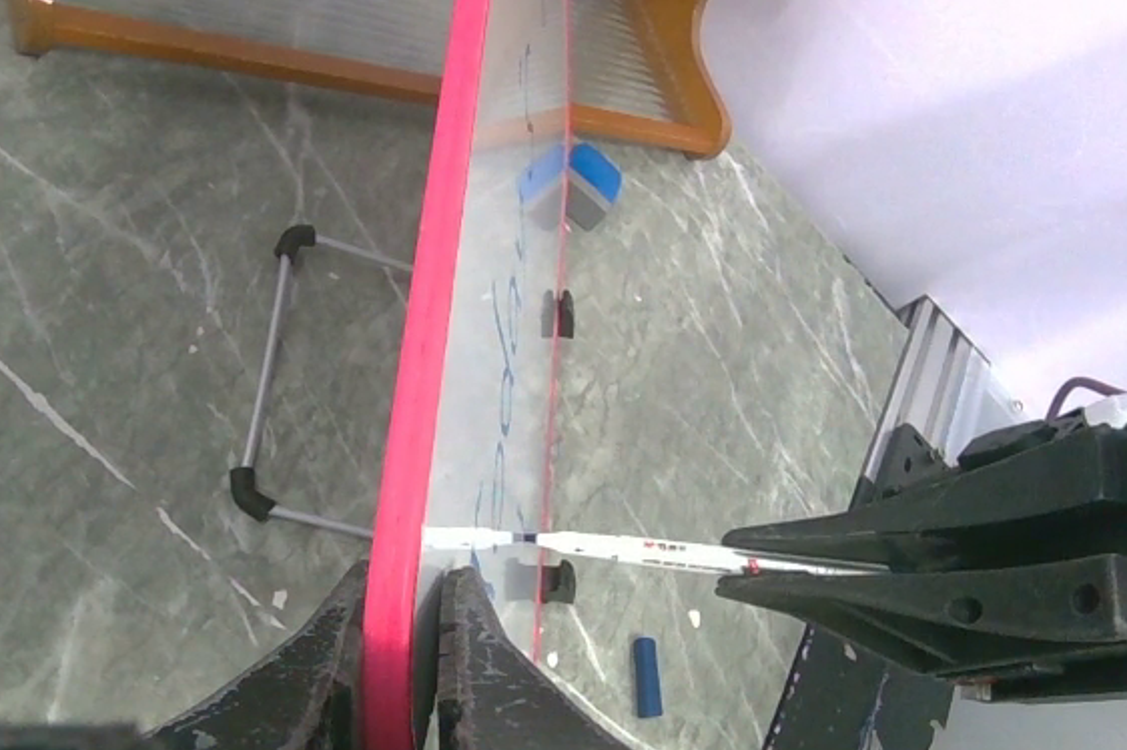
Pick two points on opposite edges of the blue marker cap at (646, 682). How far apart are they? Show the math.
Real span ≈ 4.1 cm
Edge pixels: (642, 636), (649, 716)
Span in pixels = √((649 − 642)² + (716 − 636)²) = 80 px
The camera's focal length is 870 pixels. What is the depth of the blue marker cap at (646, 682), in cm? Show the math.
Distance = focal length × real span / span in pixels = 870 × 4.1 / 80 = 44.6 cm
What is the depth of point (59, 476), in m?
0.34
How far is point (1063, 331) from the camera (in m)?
0.75
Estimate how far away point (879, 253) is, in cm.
78.8
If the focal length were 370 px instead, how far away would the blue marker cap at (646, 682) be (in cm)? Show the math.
Distance = focal length × real span / span in pixels = 370 × 4.1 / 80 = 19.0 cm
